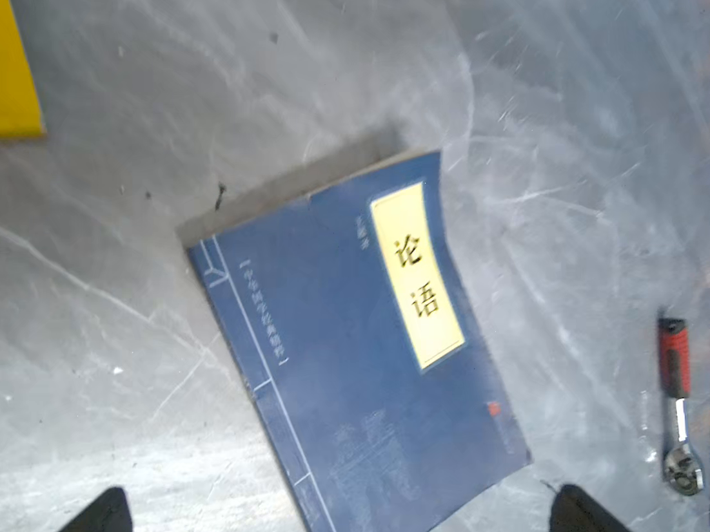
> What is the depth value of point (621, 494)?
Depth: 377 mm.
> How far is the red-handled ratchet seen at (677, 393) from me, looking through this camera?
Roughly 397 mm from the viewpoint.
> Need the closer of point (497, 467) and point (116, 158) to the camera.
It looks like point (116, 158) is nearer.
> what's the real distance point (441, 236) to the red-handled ratchet seen at (677, 393)
My estimate is 309 mm.
> Who's closer to the camera, point (269, 305) or point (441, 236)?
point (269, 305)
